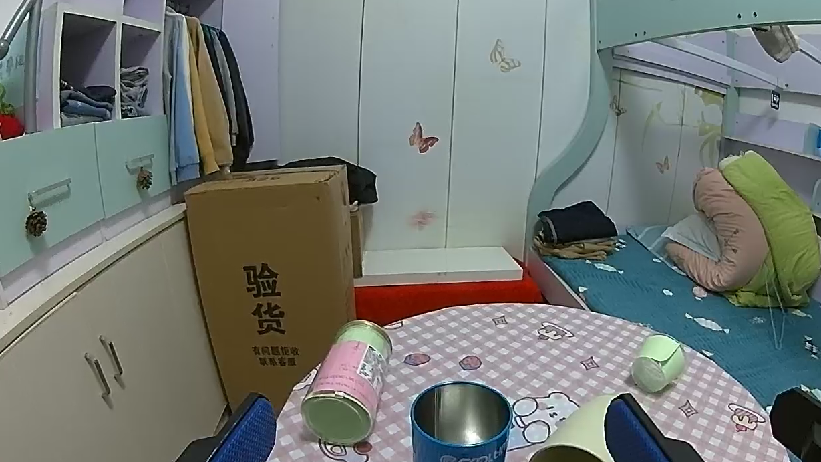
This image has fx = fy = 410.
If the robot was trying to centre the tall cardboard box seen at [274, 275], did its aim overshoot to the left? no
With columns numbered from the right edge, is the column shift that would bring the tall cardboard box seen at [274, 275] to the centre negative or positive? negative
